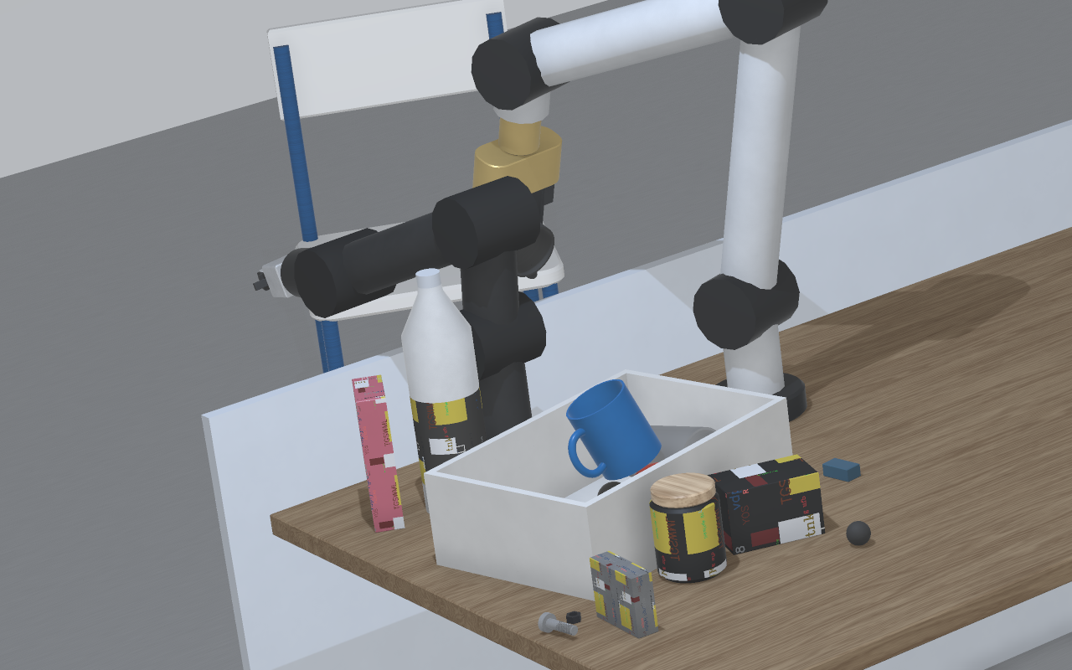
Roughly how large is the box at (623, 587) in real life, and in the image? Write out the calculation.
Actual span ≈ 8.9 cm
Opposite edges: (619, 556), (629, 633)
Apparent span = √((629 - 619)² + (633 - 556)²) = 78 px
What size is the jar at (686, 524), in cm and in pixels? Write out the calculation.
Actual span ≈ 12.9 cm
Opposite edges: (680, 473), (694, 582)
Apparent span = √((694 - 680)² + (582 - 473)²) = 110 px
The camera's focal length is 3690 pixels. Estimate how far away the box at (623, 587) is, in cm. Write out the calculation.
Depth = focal length × actual span / apparent span = 3690 × 8.9 / 78 = 421.0 cm
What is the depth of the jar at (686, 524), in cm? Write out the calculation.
Depth = focal length × actual span / apparent span = 3690 × 12.9 / 110 = 432.7 cm
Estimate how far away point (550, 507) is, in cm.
431.6
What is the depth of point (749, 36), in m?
4.576
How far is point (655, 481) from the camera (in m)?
4.365
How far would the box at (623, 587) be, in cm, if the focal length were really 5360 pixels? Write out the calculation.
Depth = focal length × actual span / apparent span = 5360 × 8.9 / 78 = 611.6 cm
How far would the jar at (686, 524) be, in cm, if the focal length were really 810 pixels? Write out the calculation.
Depth = focal length × actual span / apparent span = 810 × 12.9 / 110 = 95.0 cm
